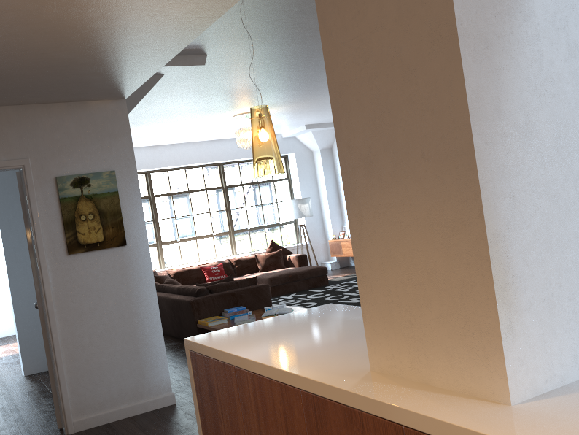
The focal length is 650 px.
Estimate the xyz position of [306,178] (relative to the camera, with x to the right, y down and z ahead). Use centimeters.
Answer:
(36, -83, 1387)

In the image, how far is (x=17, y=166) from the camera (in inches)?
187

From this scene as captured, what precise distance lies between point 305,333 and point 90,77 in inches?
96.2

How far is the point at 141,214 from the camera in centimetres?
519

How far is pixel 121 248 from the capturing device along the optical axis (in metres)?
5.10

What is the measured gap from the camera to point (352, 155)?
6.84 feet

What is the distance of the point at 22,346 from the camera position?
23.8 feet

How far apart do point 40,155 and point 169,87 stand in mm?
2362

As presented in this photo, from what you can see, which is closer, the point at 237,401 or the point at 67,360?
the point at 237,401

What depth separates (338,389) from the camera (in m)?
2.02

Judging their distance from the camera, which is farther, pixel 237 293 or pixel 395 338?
pixel 237 293

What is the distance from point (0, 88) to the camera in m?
4.22

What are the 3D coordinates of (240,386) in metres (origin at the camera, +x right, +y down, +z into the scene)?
(-0.21, 0.71, 2.72)

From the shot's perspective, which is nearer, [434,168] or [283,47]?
[434,168]

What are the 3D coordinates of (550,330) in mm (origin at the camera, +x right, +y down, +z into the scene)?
(691, 298, 1727)

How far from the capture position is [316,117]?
11960 mm

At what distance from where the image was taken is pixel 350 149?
82.3 inches

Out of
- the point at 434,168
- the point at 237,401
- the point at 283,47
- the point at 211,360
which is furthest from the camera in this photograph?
the point at 283,47

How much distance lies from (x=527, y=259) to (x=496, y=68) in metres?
0.50

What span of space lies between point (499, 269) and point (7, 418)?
5.14m

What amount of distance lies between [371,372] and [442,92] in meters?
0.95

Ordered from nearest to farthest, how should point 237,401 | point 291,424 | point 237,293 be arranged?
1. point 291,424
2. point 237,401
3. point 237,293

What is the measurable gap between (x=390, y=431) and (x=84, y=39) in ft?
8.72
